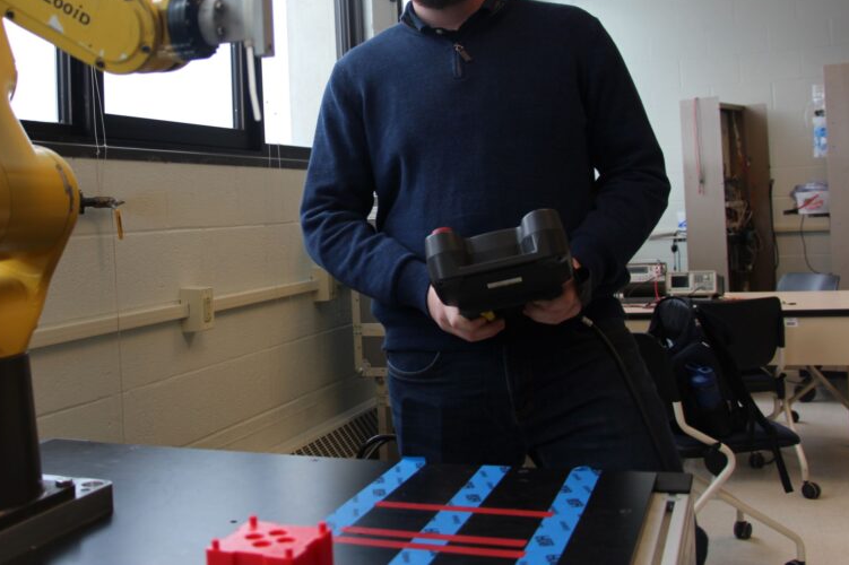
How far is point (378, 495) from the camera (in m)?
0.939
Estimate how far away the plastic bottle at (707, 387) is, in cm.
307.4
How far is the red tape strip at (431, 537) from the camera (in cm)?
82.1
